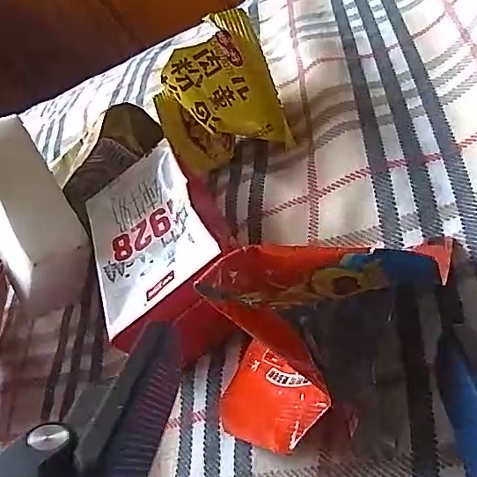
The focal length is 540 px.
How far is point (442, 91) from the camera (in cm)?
20.2
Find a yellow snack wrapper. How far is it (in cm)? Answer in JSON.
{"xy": [217, 77], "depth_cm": 21.4}
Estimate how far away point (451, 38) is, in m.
0.218
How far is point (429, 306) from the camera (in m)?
0.147
